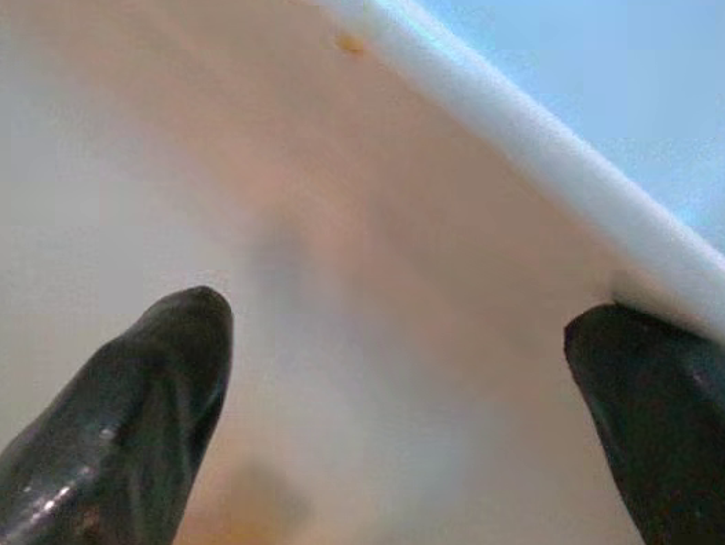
Question: distance from the point at column 186, row 354 to the point at column 167, row 317 in centimetres?
Answer: approximately 0.8 cm

Question: If I drew a straight line from the point at column 648, row 487 to the point at column 77, row 391, how long would it be in centimetres?
Answer: approximately 7.4 cm

Question: How far into the scene is the point at column 61, row 417, counting from the camera in centimetres?
Answer: approximately 6.0 cm

Question: Checking: how far is the point at column 648, row 487 from my camera right now in centimetres?
Answer: approximately 7.4 cm

Question: Please estimate how far the point at column 685, row 533 lies from the point at column 61, row 417. Use centimetres.
Answer: approximately 7.5 cm

Question: Estimate the camera's range to the point at column 186, row 354. Use centimetres.
Answer: approximately 7.7 cm

Question: Can you tell how far the point at column 711, row 486 is from the camera in centimetres?
Answer: approximately 6.3 cm

Question: camera to the point at column 167, row 317 distance pls
Use centimetres.
Answer: approximately 8.1 cm

